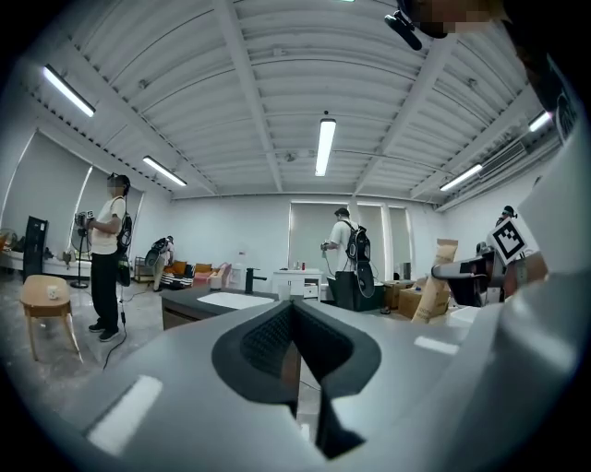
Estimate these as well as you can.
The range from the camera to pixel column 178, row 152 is 2.1 m.
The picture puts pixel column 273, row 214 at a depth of 3.8 m.
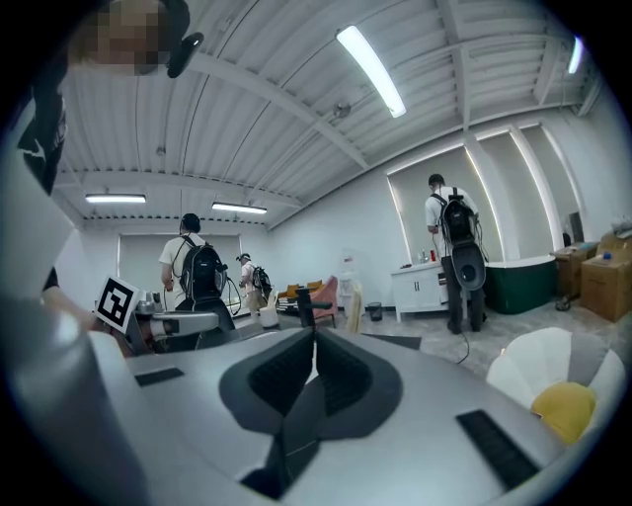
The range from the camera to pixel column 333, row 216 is 3.5 m.
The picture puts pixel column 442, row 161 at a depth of 1.9 m.
